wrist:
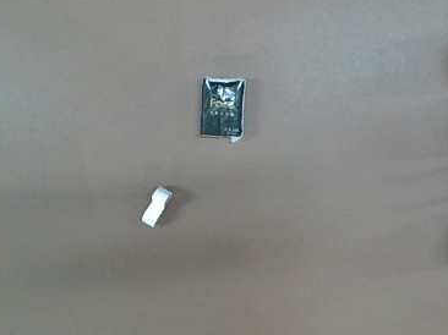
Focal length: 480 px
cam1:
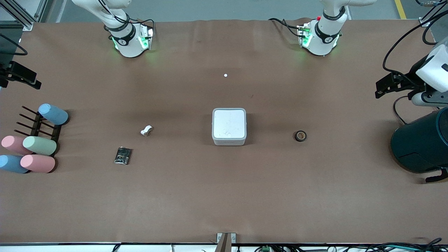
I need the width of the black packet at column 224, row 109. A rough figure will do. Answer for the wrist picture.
I'd estimate 5 centimeters.
